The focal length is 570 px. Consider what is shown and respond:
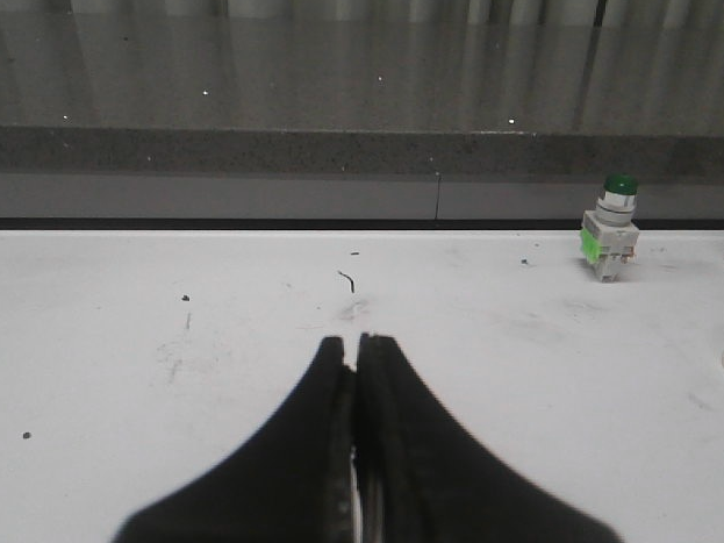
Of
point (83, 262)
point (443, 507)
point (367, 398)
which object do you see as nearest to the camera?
point (443, 507)

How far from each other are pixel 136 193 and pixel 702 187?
522 millimetres

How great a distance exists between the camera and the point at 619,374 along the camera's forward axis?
1.224 feet

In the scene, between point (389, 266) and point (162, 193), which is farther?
point (162, 193)

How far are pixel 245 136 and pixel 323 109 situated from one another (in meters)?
0.091

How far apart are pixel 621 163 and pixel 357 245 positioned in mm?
245

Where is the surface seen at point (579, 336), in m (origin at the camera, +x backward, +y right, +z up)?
(-0.405, 0.153, -0.045)

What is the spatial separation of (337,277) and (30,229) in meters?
0.290

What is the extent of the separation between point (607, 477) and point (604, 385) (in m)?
0.073

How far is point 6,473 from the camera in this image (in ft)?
0.970

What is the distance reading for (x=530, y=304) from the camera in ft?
1.438

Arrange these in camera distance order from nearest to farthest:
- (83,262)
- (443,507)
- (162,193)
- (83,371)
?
1. (443,507)
2. (83,371)
3. (83,262)
4. (162,193)

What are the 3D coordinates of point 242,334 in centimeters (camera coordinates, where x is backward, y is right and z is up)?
(-39.8, -8.3, -4.3)

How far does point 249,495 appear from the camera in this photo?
64mm

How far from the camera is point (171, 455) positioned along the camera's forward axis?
1.014 ft

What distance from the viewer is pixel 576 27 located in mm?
1035

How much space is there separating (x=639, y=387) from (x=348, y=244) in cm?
25.7

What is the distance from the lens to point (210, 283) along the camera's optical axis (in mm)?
450

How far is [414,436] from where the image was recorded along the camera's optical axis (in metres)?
0.081

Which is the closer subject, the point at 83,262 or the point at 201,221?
the point at 83,262

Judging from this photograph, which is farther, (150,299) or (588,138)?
(588,138)

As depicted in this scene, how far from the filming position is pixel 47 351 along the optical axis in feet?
1.234

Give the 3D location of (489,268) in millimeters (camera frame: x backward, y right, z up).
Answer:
(-482, 108, 3)
